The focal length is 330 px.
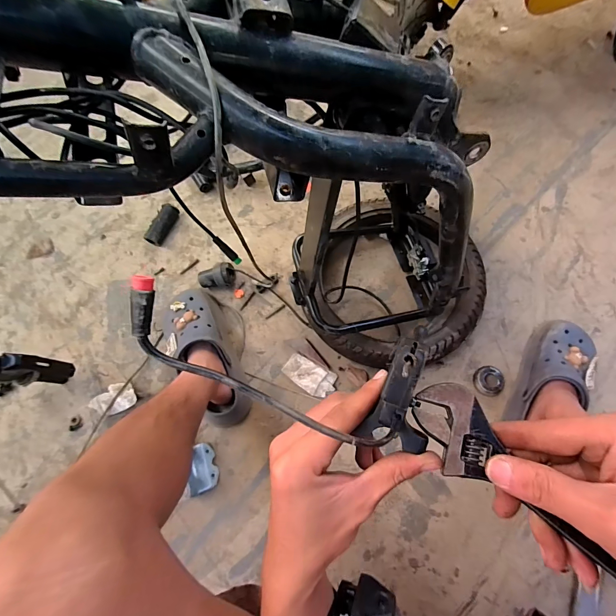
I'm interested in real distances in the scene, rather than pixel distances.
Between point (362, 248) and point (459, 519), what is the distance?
1.766ft

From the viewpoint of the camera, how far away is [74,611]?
0.665 feet

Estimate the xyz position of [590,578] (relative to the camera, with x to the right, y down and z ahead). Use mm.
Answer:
(151, 143, 160)

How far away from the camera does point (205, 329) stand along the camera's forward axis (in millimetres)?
626

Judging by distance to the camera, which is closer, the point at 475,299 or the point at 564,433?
the point at 564,433

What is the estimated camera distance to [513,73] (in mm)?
873

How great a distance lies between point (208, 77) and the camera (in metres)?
0.204

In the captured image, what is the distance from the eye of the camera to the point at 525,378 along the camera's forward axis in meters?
0.563

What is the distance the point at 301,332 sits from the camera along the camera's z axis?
0.666m

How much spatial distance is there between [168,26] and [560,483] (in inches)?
13.85

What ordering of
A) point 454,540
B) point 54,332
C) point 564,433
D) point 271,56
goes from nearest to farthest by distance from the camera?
point 564,433 < point 271,56 < point 454,540 < point 54,332

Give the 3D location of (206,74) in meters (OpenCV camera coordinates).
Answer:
(-0.059, -0.140, 0.205)

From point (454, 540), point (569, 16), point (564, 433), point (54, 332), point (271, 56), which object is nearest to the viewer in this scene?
point (564, 433)

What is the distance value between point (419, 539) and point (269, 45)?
2.158 feet

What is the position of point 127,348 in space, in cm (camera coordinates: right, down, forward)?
(-35.1, 8.1, 67.9)

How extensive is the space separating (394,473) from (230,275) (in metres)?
0.562

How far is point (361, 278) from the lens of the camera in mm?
695

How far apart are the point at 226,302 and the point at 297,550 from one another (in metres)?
0.553

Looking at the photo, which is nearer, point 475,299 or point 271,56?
point 271,56

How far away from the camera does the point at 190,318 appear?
24.83 inches

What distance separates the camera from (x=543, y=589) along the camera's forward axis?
47.7cm

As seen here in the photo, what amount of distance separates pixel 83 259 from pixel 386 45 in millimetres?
756

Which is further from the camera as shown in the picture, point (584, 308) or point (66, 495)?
point (584, 308)
